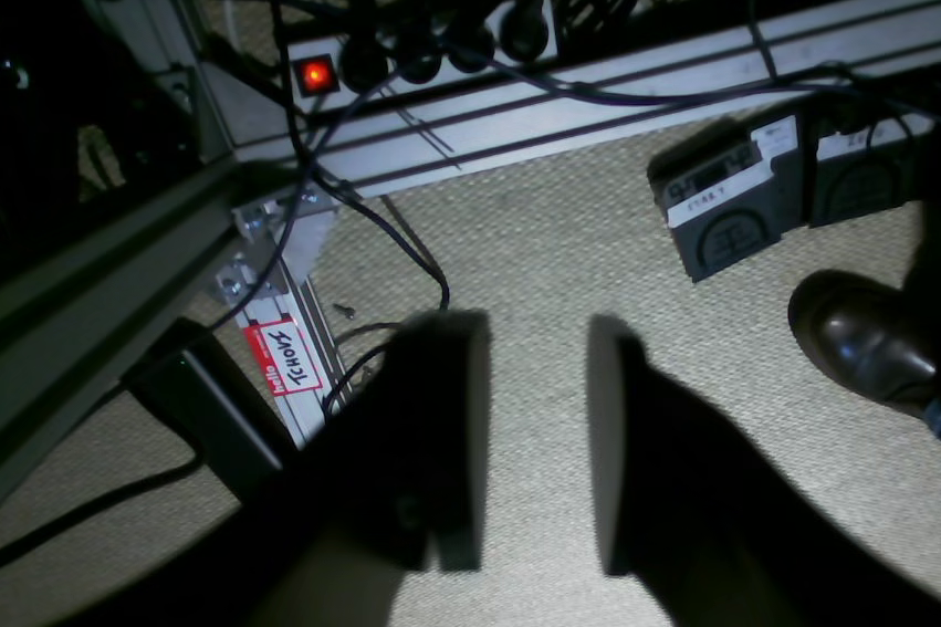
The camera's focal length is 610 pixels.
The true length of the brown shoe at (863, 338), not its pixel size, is 6.5 inches.
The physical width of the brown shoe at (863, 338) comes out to 4.5 inches.
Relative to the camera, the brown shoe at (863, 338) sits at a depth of 25.0 inches.
